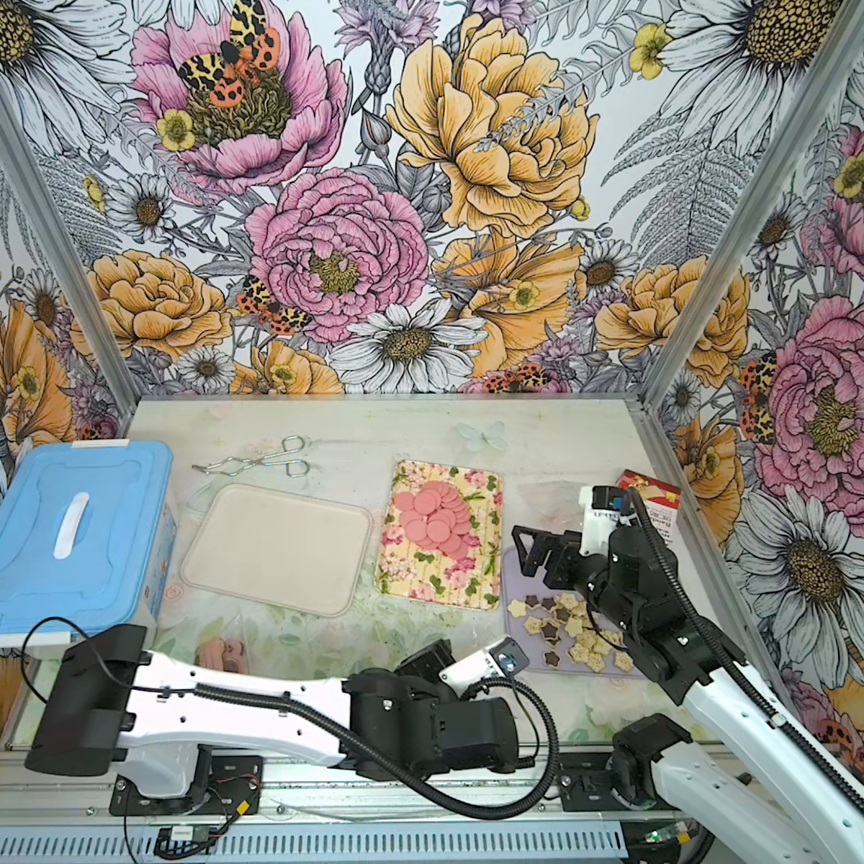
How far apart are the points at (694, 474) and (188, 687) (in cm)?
108.7
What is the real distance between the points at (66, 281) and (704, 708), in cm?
114.8
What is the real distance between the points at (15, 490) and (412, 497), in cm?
67.0
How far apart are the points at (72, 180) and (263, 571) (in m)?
0.727
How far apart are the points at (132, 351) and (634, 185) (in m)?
1.024
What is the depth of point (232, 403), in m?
1.258
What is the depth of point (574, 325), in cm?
113.9
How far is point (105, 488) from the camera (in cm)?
86.1
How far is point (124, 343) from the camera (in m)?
1.162
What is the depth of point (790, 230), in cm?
86.8
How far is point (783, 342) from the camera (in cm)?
88.3
